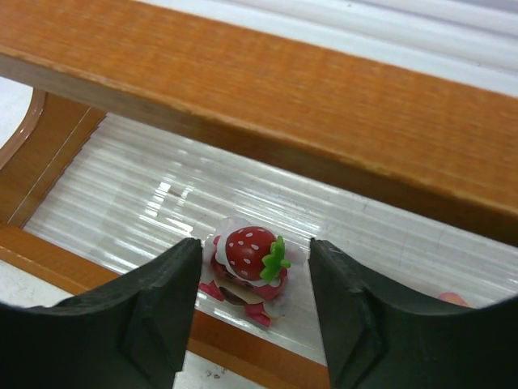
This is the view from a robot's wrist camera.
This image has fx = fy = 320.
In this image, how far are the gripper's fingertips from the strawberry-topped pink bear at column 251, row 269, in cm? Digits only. 3.1
